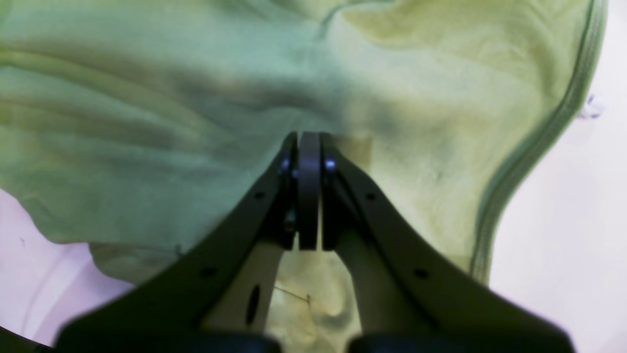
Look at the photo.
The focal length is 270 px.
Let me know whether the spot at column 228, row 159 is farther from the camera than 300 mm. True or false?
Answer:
False.
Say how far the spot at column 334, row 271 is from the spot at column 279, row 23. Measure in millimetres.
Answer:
132 mm.
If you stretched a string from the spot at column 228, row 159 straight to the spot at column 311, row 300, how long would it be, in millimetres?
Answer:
94 mm.
